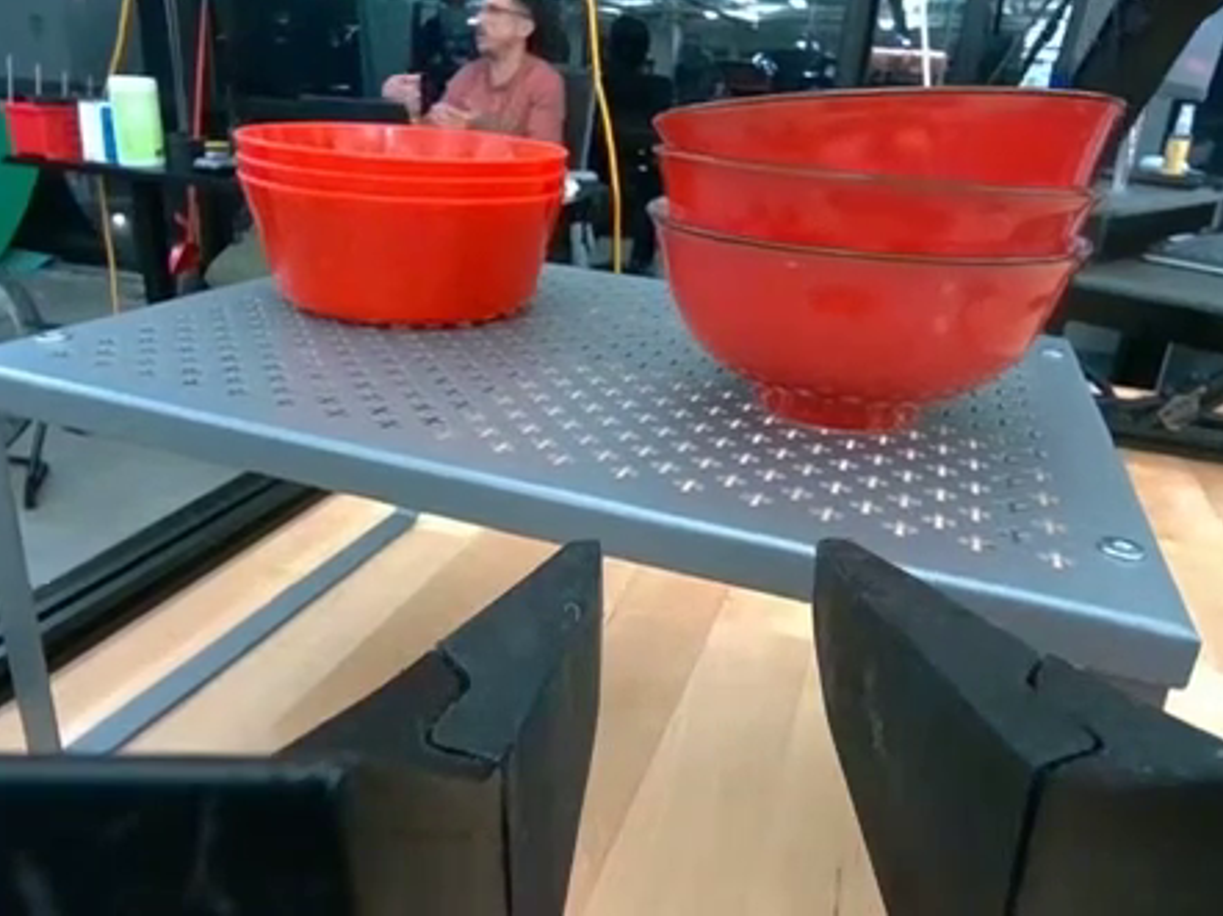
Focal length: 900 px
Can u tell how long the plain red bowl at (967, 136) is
10.8cm.
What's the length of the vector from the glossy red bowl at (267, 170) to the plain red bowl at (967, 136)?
22.6cm.
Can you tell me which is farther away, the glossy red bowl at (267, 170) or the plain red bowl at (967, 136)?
The glossy red bowl.
